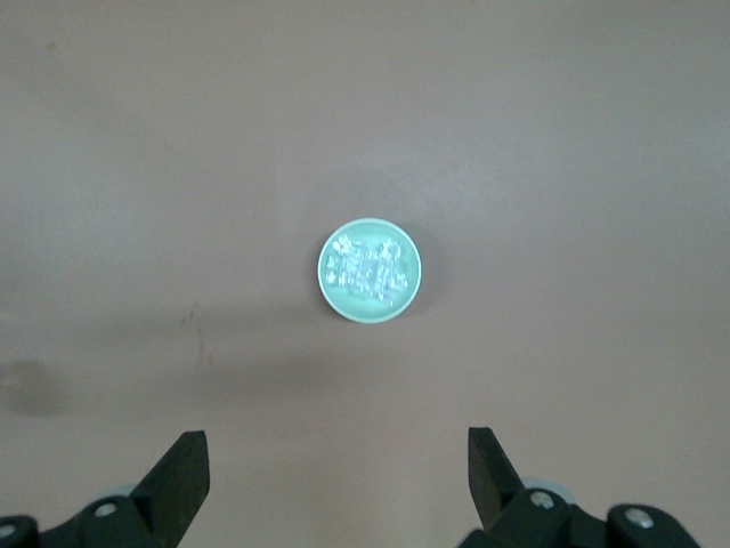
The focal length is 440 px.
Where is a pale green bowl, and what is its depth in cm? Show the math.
Pixel: (361, 307)
Edge pixels: (370, 218), (370, 322)
Span in the image = 322 - 218 = 104 px
Physical span ~ 13.7 cm
Depth = focal length * physical span / span in the image = 440 * 13.7 / 104 = 58.0 cm
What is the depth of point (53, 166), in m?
0.61
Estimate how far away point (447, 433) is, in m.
0.65
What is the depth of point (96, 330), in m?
0.63
